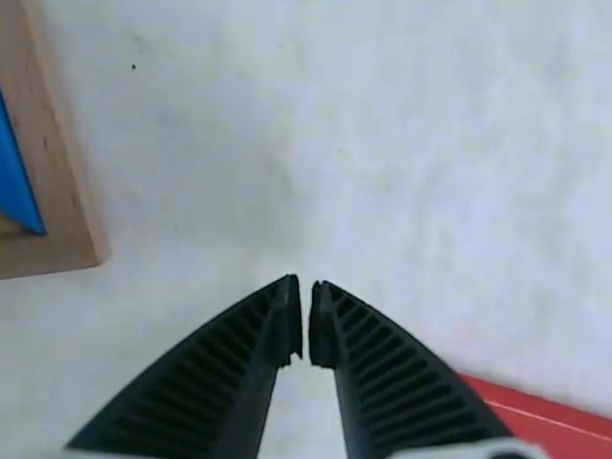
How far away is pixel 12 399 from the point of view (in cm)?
15.4

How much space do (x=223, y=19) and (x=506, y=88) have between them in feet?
0.211

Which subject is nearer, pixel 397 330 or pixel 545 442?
pixel 397 330

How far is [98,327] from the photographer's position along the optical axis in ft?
0.481

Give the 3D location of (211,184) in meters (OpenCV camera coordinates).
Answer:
(-0.022, -0.011, 0.133)

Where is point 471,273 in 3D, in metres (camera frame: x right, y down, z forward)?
(0.041, 0.011, 0.138)

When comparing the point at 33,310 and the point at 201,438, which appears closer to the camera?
the point at 201,438

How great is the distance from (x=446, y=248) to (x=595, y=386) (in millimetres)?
57

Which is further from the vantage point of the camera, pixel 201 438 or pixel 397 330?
pixel 397 330

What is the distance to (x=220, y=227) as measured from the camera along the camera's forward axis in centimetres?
13.7

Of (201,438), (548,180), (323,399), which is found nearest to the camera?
(201,438)

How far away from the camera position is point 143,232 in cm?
13.8

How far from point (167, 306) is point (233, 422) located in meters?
0.058

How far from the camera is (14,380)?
153 millimetres

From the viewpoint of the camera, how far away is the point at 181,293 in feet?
0.468

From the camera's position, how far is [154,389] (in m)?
0.094

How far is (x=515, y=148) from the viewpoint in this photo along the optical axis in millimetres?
127

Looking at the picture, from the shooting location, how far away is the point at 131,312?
0.145 meters

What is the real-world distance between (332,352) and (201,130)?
0.192 feet

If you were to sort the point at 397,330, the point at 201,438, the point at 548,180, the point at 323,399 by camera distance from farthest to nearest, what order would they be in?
1. the point at 323,399
2. the point at 548,180
3. the point at 397,330
4. the point at 201,438

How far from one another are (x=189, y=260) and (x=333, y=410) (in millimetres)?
56

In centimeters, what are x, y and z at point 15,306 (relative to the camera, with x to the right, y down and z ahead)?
(-7.4, 2.0, 14.5)

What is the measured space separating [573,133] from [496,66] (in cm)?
2.4
